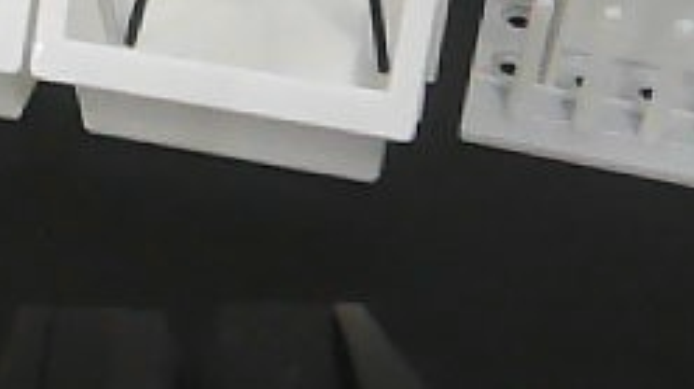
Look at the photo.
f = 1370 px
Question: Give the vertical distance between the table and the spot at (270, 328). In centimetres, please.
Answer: 34 centimeters

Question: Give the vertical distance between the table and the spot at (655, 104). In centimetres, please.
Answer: 2 centimeters

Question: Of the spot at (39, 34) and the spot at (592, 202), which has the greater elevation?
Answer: The spot at (39, 34)

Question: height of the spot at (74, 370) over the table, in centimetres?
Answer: 35 centimeters

